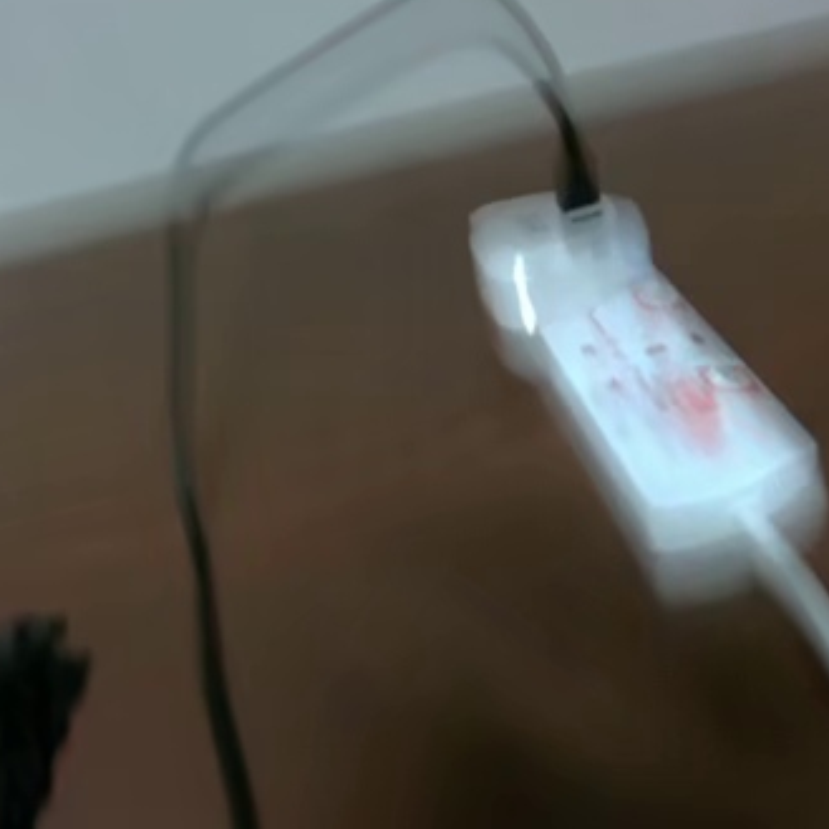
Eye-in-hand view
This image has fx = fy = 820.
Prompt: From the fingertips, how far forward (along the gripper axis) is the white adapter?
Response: About 0.157 m, forward only.

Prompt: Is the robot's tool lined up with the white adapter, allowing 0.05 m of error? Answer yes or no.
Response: No.

